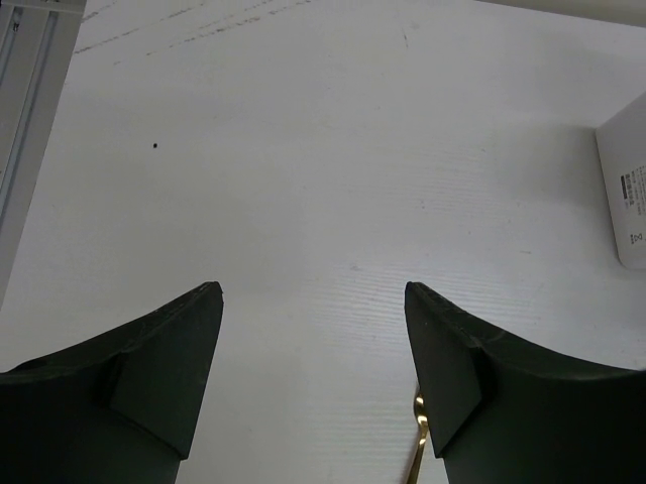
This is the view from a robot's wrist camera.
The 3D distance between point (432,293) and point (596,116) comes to 14.8 in.
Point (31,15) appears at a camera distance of 14.0 in.
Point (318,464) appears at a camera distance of 10.5 in.
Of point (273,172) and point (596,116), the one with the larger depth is point (596,116).
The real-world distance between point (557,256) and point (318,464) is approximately 10.1 in.
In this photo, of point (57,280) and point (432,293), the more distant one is point (57,280).
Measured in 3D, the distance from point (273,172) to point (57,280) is 7.0 in.
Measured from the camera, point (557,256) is 13.2 in away.
